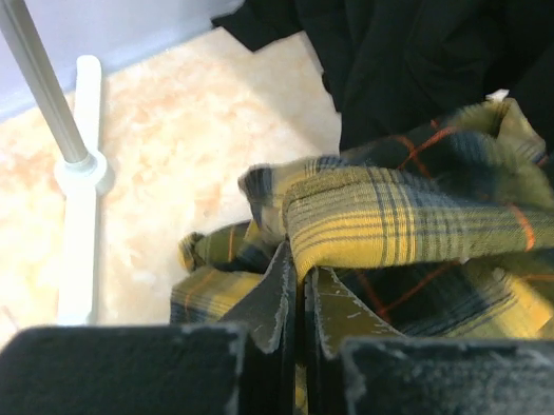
What's the range from the camera to pixel (x=418, y=204)?
1. 19.0 centimetres
2. 12.4 centimetres
3. 8.1 centimetres
-> 2.
Checking: how far is the shirt @ (x=412, y=218) from my camera right now?
1. 5.8 centimetres
2. 12.1 centimetres
-> 2.
Which is the far one, pixel (x=264, y=121) or pixel (x=406, y=48)?
1. pixel (x=406, y=48)
2. pixel (x=264, y=121)
-> 2.
Tell me how far into the scene pixel (x=504, y=47) sits, measured from the camera.
1. 23.1 centimetres
2. 37.3 centimetres
3. 60.2 centimetres
4. 97.1 centimetres
-> 2.
How far away does pixel (x=119, y=269) sit from the point where this was shot?
1. 19.7 centimetres
2. 44.5 centimetres
3. 29.6 centimetres
-> 2.
